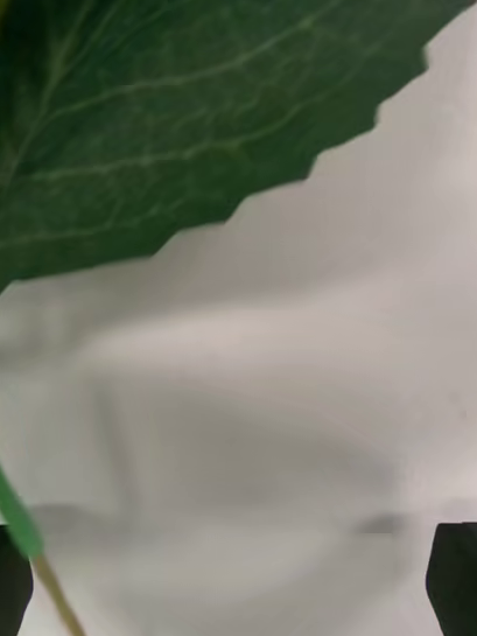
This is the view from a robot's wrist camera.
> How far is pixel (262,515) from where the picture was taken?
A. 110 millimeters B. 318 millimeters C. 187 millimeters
A
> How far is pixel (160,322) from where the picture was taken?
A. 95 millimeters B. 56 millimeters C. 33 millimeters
A
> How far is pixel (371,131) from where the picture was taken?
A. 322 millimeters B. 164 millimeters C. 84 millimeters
C
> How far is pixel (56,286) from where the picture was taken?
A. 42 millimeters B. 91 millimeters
B
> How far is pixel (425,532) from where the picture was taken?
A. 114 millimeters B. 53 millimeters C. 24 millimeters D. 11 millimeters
A
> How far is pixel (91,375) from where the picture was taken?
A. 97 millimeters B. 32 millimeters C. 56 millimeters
A
